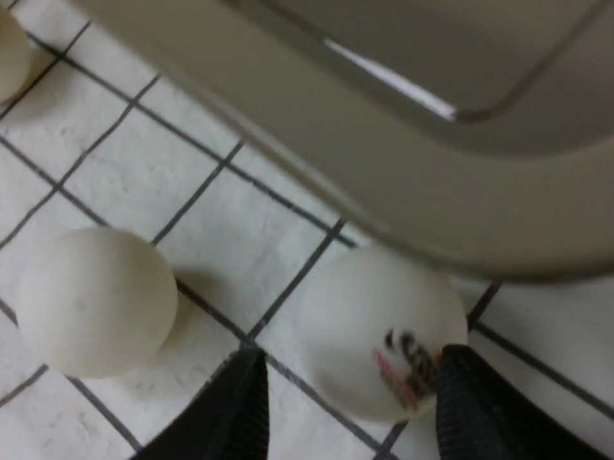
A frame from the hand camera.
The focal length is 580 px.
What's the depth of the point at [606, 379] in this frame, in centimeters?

13.8 cm.

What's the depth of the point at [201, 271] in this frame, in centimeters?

18.0 cm.

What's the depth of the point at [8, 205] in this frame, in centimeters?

21.3 cm.

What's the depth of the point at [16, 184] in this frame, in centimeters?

21.7 cm.

